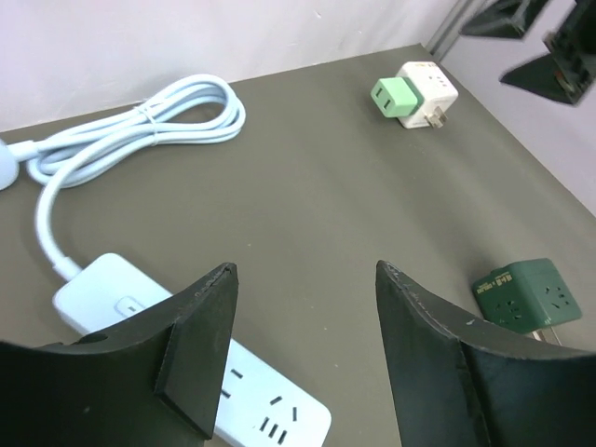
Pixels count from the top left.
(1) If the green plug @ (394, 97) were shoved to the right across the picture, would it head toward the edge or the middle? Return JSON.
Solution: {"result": "the edge"}
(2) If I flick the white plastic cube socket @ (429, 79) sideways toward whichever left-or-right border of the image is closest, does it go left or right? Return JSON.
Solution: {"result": "right"}
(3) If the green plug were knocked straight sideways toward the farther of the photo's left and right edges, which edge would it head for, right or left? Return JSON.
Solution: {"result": "left"}
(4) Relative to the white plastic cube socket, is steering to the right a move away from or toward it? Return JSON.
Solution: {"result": "toward"}
